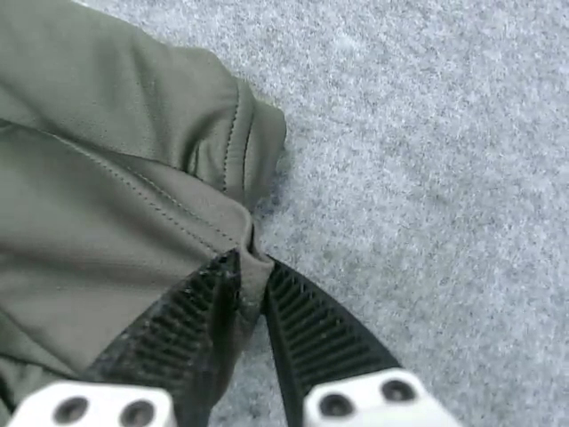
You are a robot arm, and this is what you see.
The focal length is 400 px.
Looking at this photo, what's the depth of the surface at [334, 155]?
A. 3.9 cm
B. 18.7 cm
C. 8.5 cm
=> B.
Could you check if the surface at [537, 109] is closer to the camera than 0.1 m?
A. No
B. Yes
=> A.
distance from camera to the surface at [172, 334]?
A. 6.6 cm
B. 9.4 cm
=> B.
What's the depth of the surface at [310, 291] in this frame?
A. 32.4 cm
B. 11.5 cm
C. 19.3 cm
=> B.
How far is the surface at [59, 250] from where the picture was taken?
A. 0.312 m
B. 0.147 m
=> B.
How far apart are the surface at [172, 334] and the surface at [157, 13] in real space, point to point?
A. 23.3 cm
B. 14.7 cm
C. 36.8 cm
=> B.
